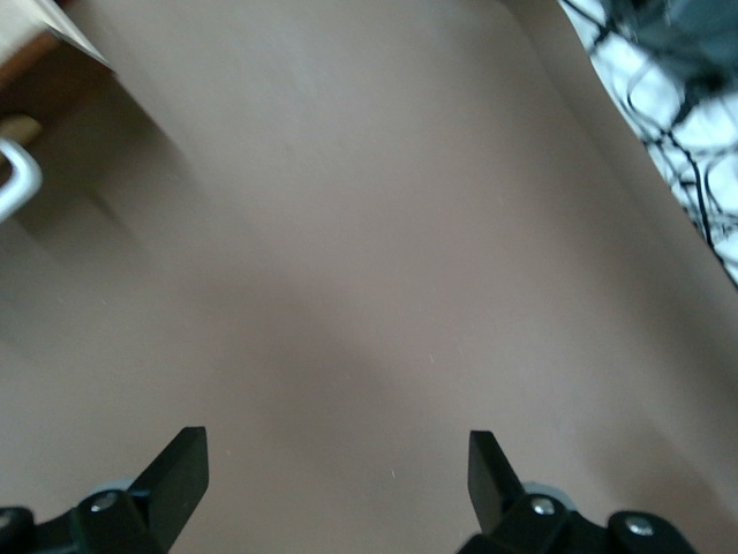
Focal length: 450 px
Q: In end-effector terms, how much left/right and up/down until the tool tip points at the handle at pixel (24, 184)? (Unit: centimeters)
A: 22.6 to the left; 10.8 up
Q: How much farther forward along the gripper's axis is the handle at pixel (24, 184) than the fingertips? (Unit: centimeters)
A: 15.5
